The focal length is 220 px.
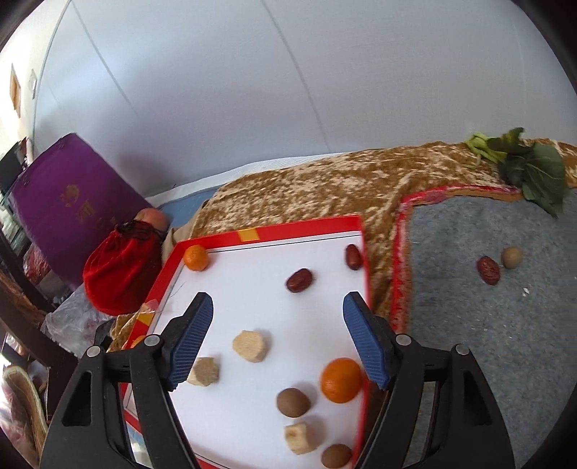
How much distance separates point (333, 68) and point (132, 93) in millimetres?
432

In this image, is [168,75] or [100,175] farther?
[100,175]

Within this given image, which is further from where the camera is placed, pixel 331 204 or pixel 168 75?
pixel 168 75

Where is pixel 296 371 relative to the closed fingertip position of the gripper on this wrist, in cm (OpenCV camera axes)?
(1.6, 7.6, 2.8)

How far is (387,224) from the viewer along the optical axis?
21.6 centimetres

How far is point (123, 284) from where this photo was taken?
10.32 inches

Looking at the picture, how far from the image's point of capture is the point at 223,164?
0.46 m

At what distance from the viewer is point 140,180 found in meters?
0.59

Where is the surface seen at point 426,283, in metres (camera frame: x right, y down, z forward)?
(0.132, 0.041, 0.162)

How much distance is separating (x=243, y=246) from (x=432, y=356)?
25.1cm

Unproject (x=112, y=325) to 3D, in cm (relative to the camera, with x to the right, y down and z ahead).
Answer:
(-27.7, 14.9, 27.6)

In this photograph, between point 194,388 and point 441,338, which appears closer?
point 441,338

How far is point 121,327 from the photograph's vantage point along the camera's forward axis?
0.829ft

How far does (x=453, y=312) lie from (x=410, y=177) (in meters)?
0.17

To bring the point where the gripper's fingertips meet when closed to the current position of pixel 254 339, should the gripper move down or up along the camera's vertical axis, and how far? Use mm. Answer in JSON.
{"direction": "down", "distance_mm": 53}

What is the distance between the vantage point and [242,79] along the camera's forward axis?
29.8cm

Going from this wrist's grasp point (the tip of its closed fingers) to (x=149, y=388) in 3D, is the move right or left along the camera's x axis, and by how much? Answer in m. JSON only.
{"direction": "left", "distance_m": 0.038}

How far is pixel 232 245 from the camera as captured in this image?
0.29 meters

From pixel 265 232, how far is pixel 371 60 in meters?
0.29

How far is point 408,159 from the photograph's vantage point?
267 mm

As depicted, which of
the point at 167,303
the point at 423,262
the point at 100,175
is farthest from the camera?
the point at 100,175

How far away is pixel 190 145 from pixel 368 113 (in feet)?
1.20

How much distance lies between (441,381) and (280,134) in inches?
15.69

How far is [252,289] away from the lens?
23.6 centimetres

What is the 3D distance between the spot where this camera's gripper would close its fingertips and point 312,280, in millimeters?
88

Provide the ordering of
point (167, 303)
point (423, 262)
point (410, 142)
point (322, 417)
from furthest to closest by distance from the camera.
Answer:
point (410, 142) > point (167, 303) > point (423, 262) > point (322, 417)

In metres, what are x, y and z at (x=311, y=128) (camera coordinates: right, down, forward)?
(0.057, -0.183, 0.341)
